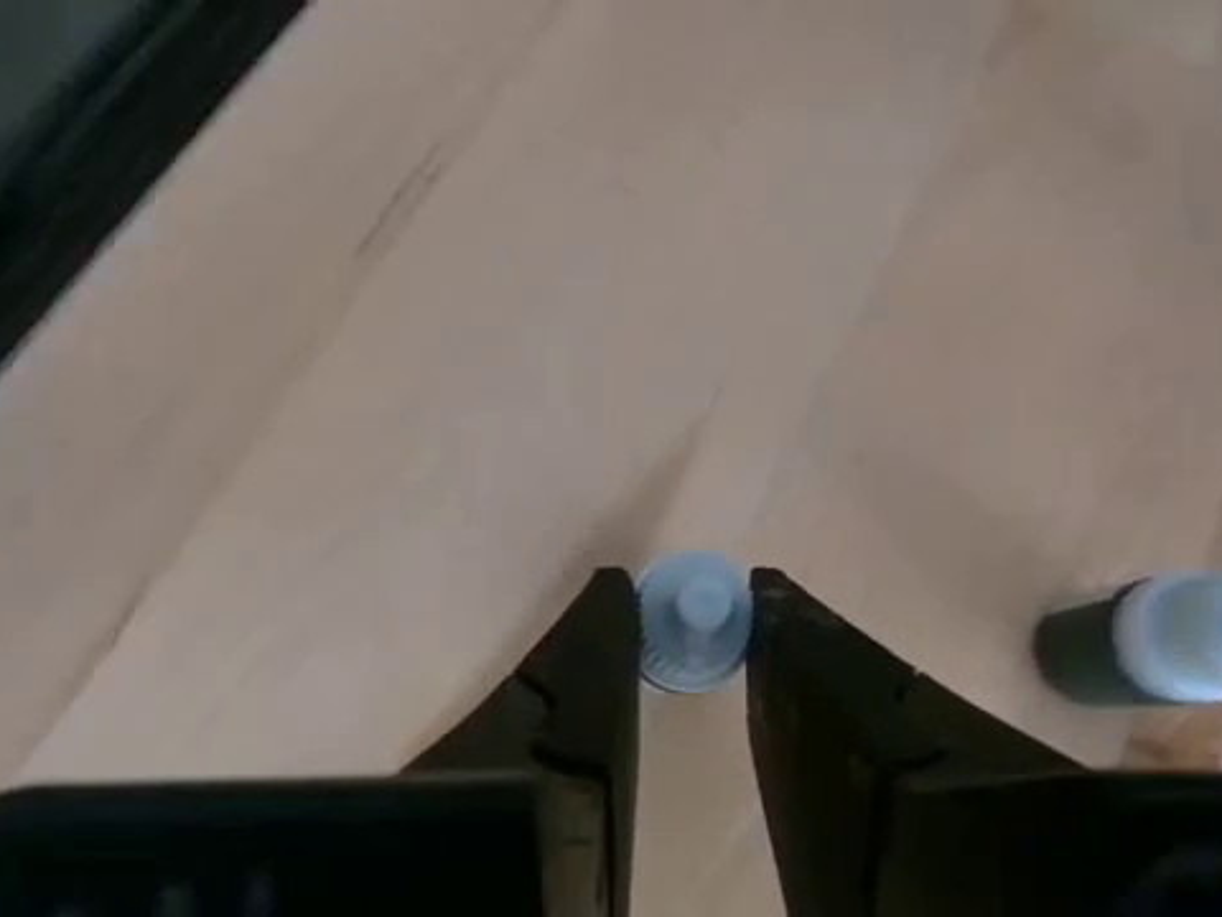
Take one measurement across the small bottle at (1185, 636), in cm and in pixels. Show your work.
True span ≈ 1.7 cm
Opposite edges: (1184, 577), (1188, 702)
Span in pixels = √((1188 − 1184)² + (702 − 577)²) = 125 px
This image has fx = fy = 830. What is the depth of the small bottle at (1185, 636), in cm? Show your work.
Distance from the camera = focal length × true span / span in pixels = 830 × 1.7 / 125 = 11.3 cm
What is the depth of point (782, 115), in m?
0.17
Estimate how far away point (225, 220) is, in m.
0.17
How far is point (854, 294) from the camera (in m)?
0.16
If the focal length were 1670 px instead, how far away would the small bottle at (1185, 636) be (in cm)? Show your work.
Distance from the camera = focal length × true span / span in pixels = 1670 × 1.7 / 125 = 22.7 cm
